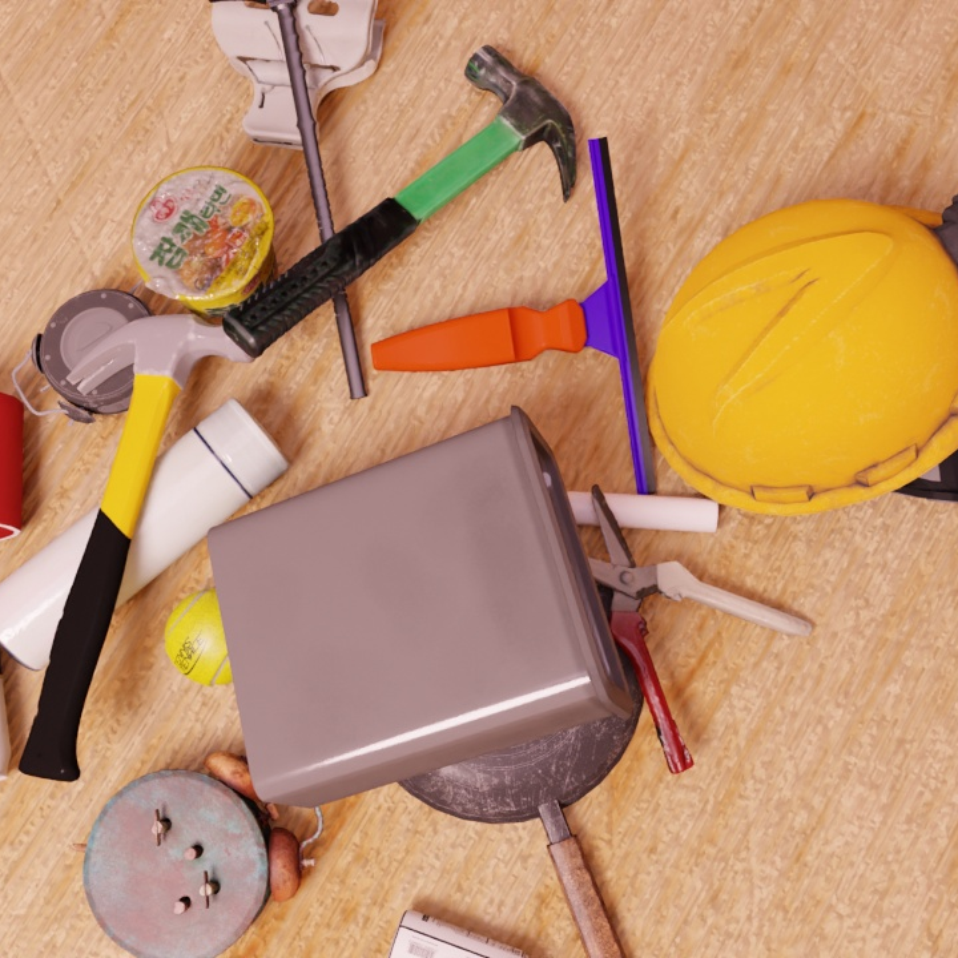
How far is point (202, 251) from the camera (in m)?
0.82
